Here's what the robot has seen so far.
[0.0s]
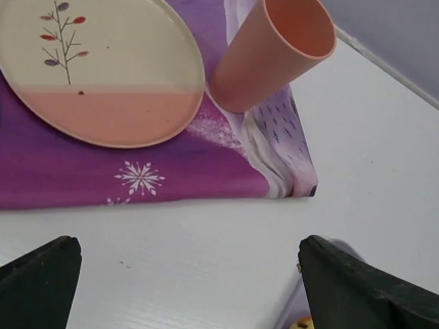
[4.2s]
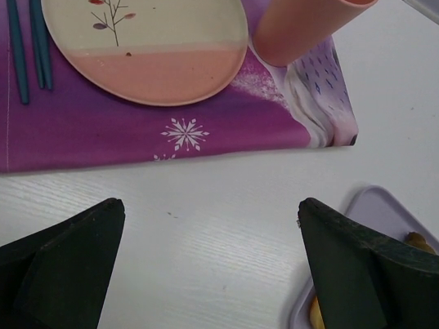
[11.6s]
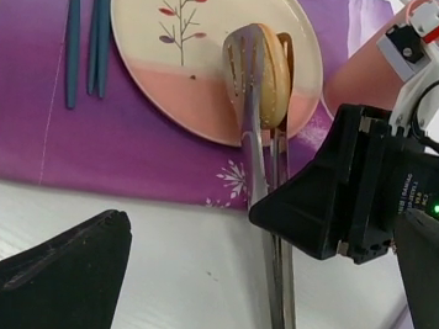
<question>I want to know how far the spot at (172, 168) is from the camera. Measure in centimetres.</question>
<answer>37.0 centimeters</answer>
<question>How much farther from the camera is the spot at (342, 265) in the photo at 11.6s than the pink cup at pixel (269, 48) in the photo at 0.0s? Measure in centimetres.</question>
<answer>5.8 centimeters</answer>
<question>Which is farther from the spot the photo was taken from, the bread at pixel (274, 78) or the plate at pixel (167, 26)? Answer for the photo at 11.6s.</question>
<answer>the plate</answer>
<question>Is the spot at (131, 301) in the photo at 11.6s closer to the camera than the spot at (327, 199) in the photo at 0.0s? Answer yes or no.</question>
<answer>yes</answer>
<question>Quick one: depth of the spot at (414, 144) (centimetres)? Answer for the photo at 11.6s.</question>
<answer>28.8 centimeters</answer>
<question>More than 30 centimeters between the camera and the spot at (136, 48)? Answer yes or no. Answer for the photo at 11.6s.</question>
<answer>yes</answer>
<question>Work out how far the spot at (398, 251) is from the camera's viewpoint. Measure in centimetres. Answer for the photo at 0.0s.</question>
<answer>52.9 centimeters</answer>
